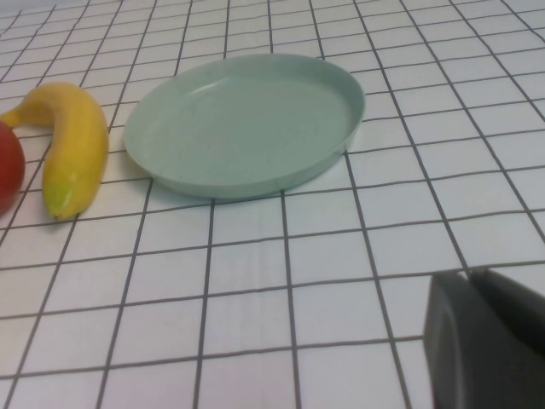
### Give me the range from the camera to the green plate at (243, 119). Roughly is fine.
40 cm

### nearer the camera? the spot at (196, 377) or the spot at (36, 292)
the spot at (196, 377)

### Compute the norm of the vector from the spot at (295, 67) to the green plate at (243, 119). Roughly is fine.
7 cm

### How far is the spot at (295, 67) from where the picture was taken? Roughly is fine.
43 cm

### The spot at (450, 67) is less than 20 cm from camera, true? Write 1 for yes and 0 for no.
0

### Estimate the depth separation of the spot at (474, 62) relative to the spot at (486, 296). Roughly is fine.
32 cm

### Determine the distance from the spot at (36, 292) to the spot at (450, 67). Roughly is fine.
35 cm

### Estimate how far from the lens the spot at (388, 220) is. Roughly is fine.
30 cm

